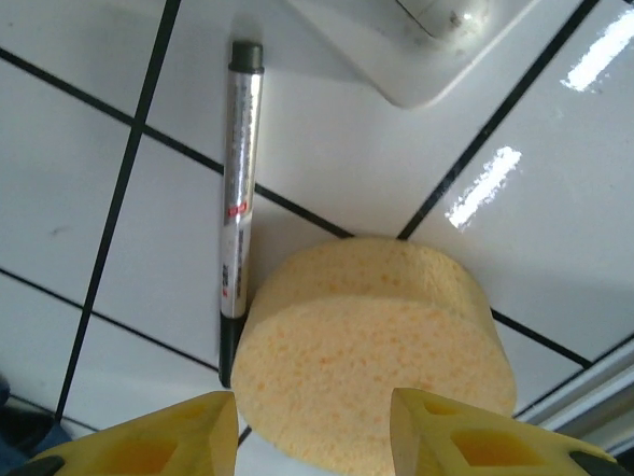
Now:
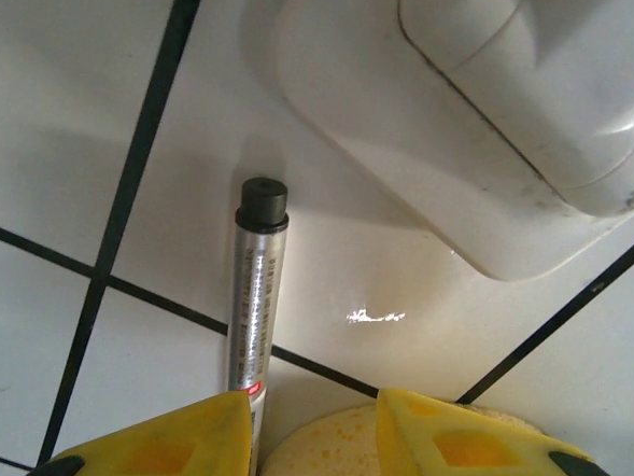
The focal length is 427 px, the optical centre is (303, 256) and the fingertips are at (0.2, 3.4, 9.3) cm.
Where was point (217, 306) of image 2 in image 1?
[216, 148]
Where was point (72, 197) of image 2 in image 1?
[122, 59]
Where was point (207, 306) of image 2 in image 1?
[209, 149]
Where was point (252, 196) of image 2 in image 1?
[239, 48]
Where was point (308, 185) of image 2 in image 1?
[278, 48]
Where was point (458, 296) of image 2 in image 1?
[389, 139]
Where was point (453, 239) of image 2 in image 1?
[372, 77]
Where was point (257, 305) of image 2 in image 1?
[242, 132]
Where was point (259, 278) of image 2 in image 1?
[243, 109]
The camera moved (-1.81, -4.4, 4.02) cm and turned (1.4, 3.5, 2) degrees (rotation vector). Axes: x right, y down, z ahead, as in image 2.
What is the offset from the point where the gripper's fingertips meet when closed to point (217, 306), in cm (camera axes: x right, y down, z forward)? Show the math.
Same point in image 1: (216, 148)
Lens distortion: small
Corrected for the turn = (216, 148) rotated by (-1.4, -3.5, -2) degrees = (185, 161)
Parallax in y = 161 − 306 = -145 px
Pixels from centre = 161 − 256 = -95 px
Depth = (focal length × move down − pixels from centre × move ahead) / parallax = (427 × (-4.4) − (-95) × 4.02) / (-145) = (-1878.8 − (-381.9)) / (-145) = -1496.9 / (-145) = 10.3 cm
Right of the camera = (x − centre x) × depth / focal length = (217 − 303) × 10.3 / 427 = -2.1 cm
Down from the camera = (y − centre y) × depth / focal length = (306 − 256) × 10.3 / 427 = 1.2 cm
From the fingertips = (right, down, depth) − fingertips = (-2.1, 1.2, 10.3) − (0.2, 3.4, 9.3) = (-2.3, -2.2, 1.0) cm
If I closed now, would that point be between the fingertips? no
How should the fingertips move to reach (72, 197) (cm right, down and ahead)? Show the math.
Same point in image 1: (122, 59)
Lens distortion: small
Corrected for the turn = (122, 59) rotated by (-1.4, -3.5, -2) degrees = (86, 73)
Parallax in y = 73 − 197 = -124 px
Pixels from centre = 73 − 256 = -183 px
Depth = (focal length × move down − pixels from centre × move ahead) / parallax = (427 × (-4.4) − (-183) × 4.02) / (-124) = (-1878.8 − (-735.66)) / (-124) = -1143.14 / (-124) = 9.2 cm
Right of the camera = (x − centre x) × depth / focal length = (72 − 303) × 9.2 / 427 = -5.0 cm
Down from the camera = (y − centre y) × depth / focal length = (197 − 256) × 9.2 / 427 = -1.3 cm
From the fingertips = (right, down, depth) − fingertips = (-5.0, -1.3, 9.2) − (0.2, 3.4, 9.3) = (-5.2, -4.7, -0.1) cm
If I closed now, would that point be between the fingertips? no
